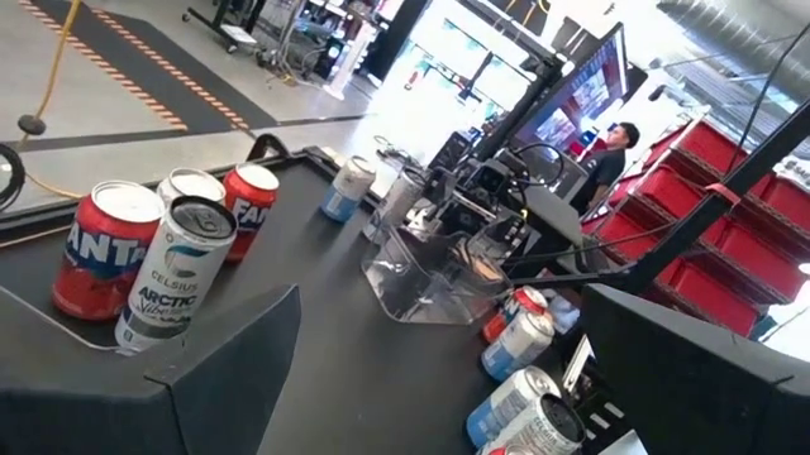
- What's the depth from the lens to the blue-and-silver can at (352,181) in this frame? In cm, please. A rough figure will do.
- 77 cm
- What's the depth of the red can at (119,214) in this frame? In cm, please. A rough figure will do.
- 33 cm
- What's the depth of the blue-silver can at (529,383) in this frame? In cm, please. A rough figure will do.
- 50 cm
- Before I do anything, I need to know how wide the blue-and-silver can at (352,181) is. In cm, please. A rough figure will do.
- 6 cm
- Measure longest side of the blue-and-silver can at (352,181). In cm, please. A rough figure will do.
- 13 cm
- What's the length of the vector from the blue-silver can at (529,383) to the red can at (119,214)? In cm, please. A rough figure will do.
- 47 cm
